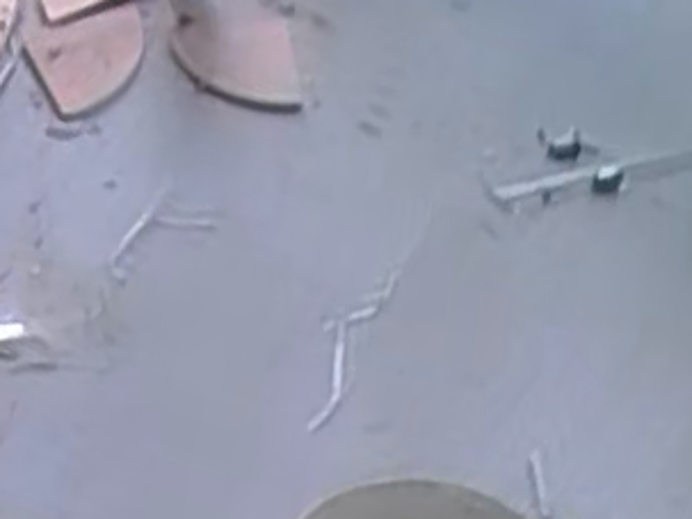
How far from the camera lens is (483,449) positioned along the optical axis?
1763mm

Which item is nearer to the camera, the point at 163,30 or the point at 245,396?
the point at 245,396

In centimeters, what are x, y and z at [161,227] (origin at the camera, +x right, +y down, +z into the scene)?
(-25.8, -4.5, 195.3)

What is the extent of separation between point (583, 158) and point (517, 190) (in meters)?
0.111

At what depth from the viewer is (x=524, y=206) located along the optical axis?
2.020 metres

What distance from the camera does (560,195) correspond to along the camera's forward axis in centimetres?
202.5

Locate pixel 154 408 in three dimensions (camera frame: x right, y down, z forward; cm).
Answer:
(-24.6, 19.0, 180.0)

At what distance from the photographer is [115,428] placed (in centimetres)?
174.7

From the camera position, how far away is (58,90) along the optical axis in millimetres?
2066

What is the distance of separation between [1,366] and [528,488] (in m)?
0.678

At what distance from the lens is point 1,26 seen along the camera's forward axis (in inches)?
85.79

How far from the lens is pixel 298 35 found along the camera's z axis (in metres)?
2.285

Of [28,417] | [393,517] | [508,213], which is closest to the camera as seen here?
[393,517]

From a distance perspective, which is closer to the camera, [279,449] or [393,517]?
[393,517]

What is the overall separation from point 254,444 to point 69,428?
0.759 ft

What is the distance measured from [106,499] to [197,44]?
77.3 cm

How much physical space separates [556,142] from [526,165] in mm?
59

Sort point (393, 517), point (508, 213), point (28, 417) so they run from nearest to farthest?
point (393, 517)
point (28, 417)
point (508, 213)

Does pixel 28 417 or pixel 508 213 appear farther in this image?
pixel 508 213

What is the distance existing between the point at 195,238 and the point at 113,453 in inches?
13.43

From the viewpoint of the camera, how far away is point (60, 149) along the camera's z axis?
206.0cm

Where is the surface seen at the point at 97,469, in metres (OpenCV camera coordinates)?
(-0.303, 0.255, 1.706)

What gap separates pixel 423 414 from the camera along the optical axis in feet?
5.851
